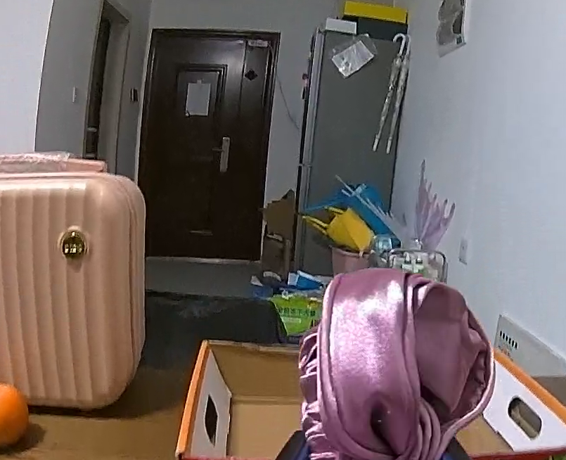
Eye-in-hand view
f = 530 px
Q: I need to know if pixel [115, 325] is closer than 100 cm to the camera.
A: Yes.
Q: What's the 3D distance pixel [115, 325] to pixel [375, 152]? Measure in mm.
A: 2779 mm.
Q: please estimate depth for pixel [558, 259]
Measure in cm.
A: 126.5 cm.
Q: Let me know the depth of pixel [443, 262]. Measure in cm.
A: 212.2 cm.
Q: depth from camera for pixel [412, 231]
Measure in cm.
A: 265.4 cm.
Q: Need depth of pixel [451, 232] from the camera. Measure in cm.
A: 210.0 cm.
